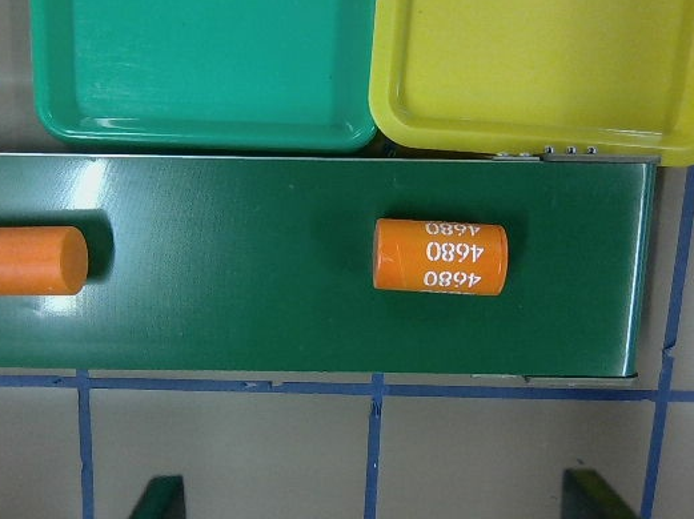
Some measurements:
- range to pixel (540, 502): 21.1 in.
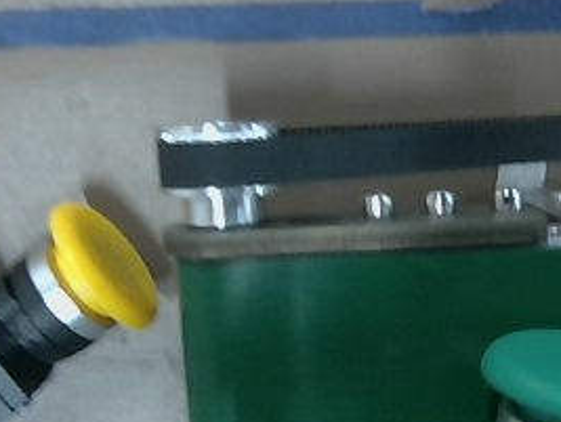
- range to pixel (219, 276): 8.1 in.
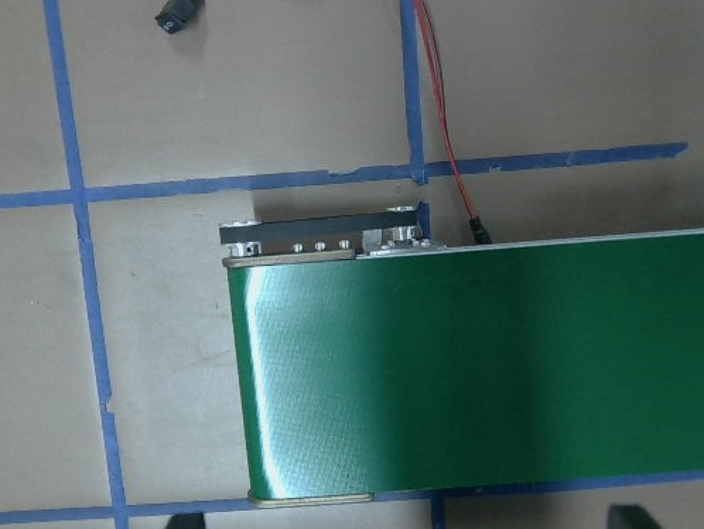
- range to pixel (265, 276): 15.6 in.
